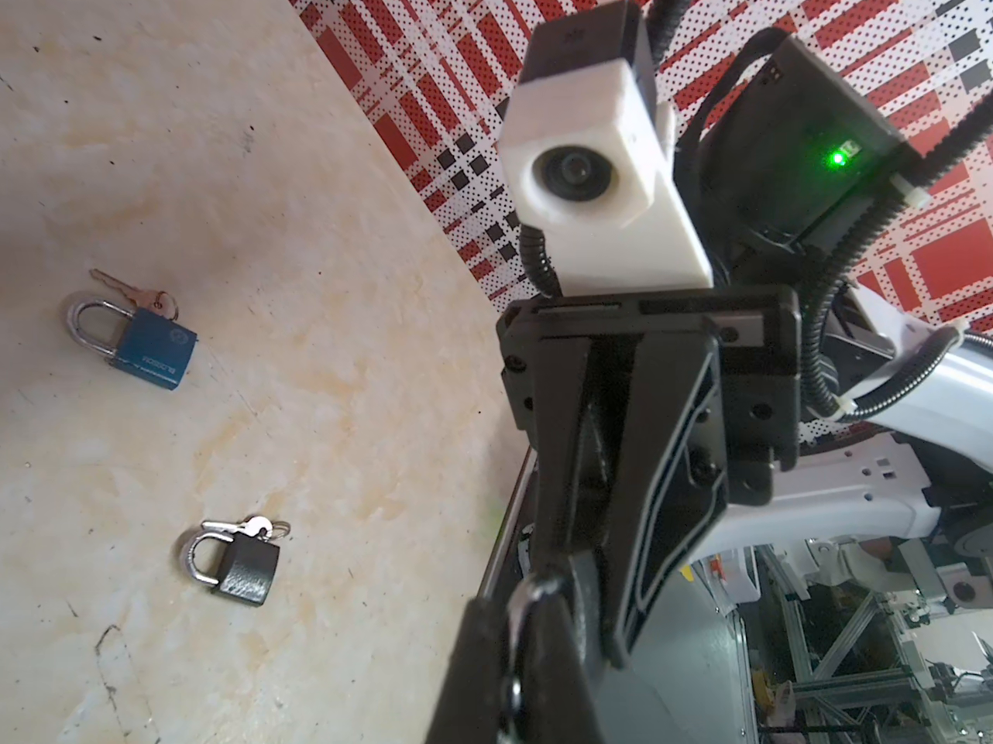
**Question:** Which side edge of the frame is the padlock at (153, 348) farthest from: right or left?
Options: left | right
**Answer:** right

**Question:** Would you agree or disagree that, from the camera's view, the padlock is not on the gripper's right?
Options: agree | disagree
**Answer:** agree

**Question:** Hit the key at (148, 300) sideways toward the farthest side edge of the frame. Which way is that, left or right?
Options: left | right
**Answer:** right

